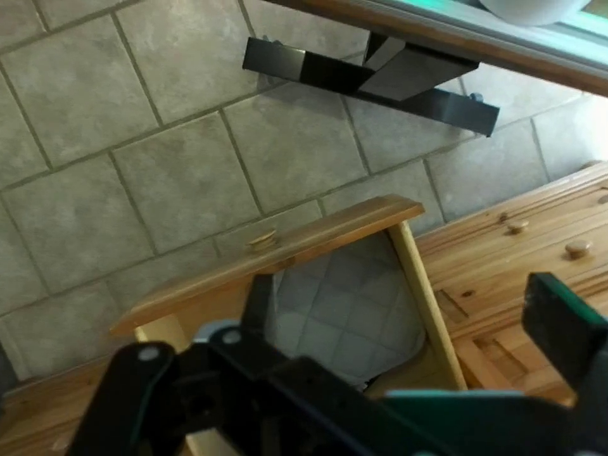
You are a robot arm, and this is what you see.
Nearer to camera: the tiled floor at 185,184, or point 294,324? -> point 294,324
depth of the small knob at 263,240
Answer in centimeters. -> roughly 58.7 cm
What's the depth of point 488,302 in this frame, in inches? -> roughly 30.0 in
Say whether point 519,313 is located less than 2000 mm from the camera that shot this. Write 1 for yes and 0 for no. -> 1
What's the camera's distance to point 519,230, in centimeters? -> roughly 99.9 cm
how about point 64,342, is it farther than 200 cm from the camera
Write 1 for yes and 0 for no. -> 0
